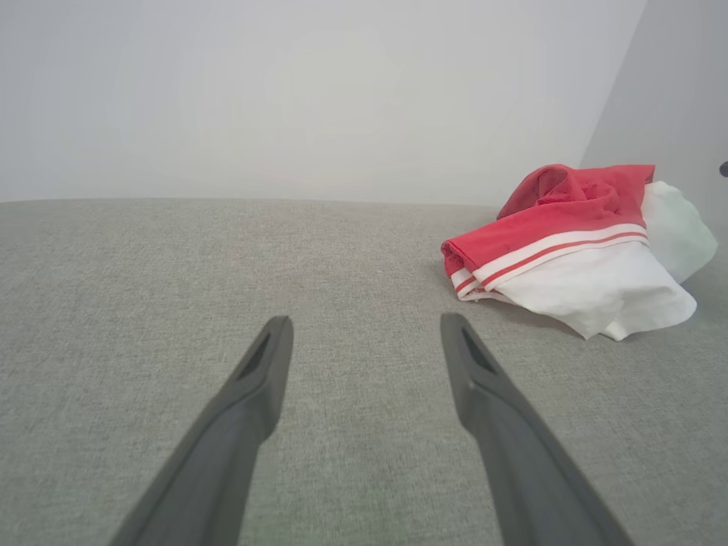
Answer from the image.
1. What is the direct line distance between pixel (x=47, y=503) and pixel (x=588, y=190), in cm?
around 39.2 centimeters
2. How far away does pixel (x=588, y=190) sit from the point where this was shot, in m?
around 0.305 meters
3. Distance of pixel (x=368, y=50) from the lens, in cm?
around 54.1 centimeters
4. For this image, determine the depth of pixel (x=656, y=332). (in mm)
around 260 millimeters
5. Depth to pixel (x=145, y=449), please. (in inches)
around 6.5 inches
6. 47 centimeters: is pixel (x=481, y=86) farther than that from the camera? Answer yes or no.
yes
